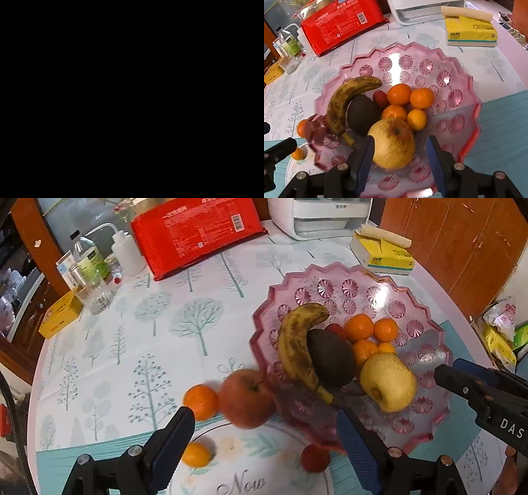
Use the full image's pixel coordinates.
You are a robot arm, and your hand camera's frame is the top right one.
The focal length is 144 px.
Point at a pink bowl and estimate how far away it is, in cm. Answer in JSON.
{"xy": [456, 83], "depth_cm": 21.1}
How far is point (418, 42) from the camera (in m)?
0.371
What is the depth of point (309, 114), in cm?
32.8
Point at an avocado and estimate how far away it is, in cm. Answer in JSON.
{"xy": [362, 114], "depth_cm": 22.2}
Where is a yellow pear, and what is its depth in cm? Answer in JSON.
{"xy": [393, 143], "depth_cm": 16.1}
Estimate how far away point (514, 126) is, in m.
0.194
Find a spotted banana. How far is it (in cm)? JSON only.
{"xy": [346, 97], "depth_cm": 24.5}
